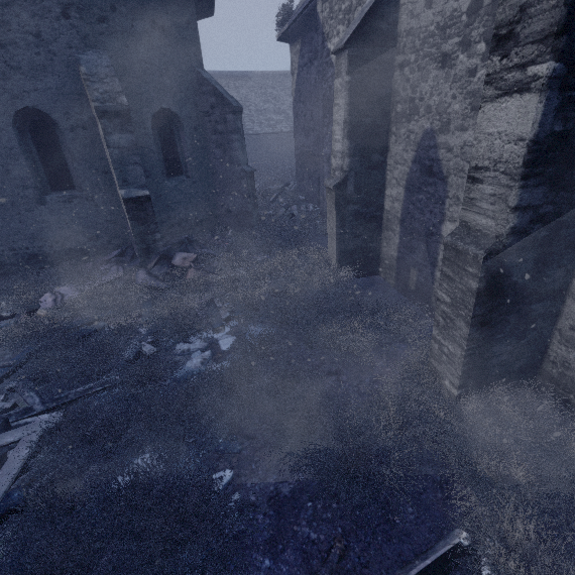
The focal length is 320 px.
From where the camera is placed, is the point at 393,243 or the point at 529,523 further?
the point at 393,243

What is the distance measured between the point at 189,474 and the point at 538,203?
4330 millimetres

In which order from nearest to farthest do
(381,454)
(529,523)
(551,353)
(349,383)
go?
1. (529,523)
2. (381,454)
3. (551,353)
4. (349,383)

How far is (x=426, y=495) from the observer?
3.35 metres

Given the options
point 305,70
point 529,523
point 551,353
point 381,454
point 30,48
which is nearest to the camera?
point 529,523

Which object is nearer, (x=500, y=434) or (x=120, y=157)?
(x=500, y=434)

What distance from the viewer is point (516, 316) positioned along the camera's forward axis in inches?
139

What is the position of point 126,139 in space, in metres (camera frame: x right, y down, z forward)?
(-3.64, -3.37, 7.39)

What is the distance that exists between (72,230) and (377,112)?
8.17 meters

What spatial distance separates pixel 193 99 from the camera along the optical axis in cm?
951

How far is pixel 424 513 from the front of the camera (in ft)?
10.5

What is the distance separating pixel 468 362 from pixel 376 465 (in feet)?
5.09

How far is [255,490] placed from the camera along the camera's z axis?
3542mm

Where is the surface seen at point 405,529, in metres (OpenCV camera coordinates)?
(1.13, 2.30, 3.10)

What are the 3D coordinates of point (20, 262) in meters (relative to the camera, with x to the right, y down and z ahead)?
(-7.08, -0.67, 8.86)

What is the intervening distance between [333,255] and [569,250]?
4.88 meters

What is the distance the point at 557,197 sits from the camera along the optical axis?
9.61 feet

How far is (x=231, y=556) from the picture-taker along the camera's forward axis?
3.03 metres

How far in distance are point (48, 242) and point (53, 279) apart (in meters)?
1.23

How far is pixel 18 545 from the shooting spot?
3.04 m

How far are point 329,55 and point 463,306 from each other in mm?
8654

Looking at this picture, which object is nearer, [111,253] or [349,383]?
[349,383]

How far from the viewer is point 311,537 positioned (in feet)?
10.2
